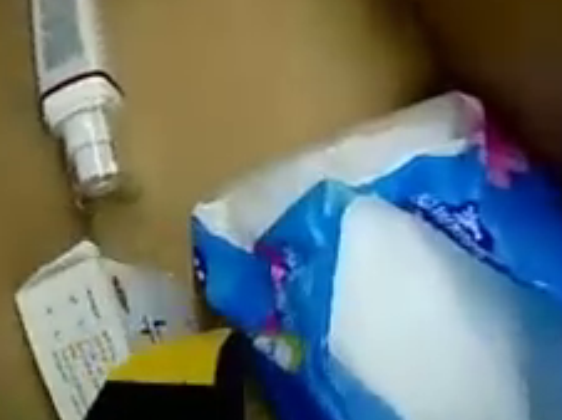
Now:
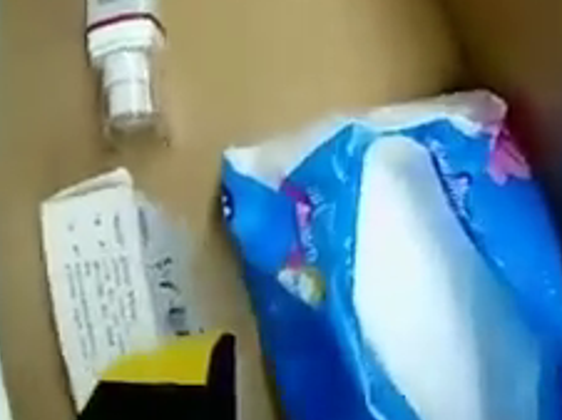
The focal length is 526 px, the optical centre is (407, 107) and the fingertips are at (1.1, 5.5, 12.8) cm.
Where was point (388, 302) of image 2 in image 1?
[387, 348]
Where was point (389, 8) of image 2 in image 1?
[346, 17]
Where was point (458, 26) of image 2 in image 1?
[423, 21]
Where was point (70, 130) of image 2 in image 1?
[39, 205]
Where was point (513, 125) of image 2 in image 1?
[500, 118]
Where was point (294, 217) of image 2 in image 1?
[269, 280]
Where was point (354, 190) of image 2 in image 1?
[332, 244]
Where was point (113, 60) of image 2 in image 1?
[71, 125]
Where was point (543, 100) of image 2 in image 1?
[526, 85]
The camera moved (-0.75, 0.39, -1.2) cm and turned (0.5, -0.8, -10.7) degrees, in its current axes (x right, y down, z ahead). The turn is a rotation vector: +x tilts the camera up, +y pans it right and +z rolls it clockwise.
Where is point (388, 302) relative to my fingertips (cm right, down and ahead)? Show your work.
In image 1: (387, 348)
Lens distortion: too large to triangulate
Depth by eye: about 12.4 cm
Right of the camera: about -0.5 cm
Down from the camera: about 4.9 cm
Offset = (right, down, depth) - fingertips = (-0.5, 4.9, 12.4) - (1.1, 5.5, 12.8) = (-1.6, -0.6, -0.4) cm
If I closed now, would that point be between the fingertips? yes
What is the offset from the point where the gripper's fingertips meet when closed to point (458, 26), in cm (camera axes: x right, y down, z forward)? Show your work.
In image 1: (423, 21)
Lens distortion: too large to triangulate
Depth by eye: about 21.1 cm
Right of the camera = (x - centre x) * depth / focal length = (458 - 407) * 21.1 / 526 = 2.0 cm
Down from the camera = (y - centre y) * depth / focal length = (26 - 107) * 21.1 / 526 = -3.2 cm
Offset = (right, down, depth) - fingertips = (2.0, -3.2, 21.1) - (1.1, 5.5, 12.8) = (0.9, -8.7, 8.3) cm
If I closed now, would that point be between the fingertips? no
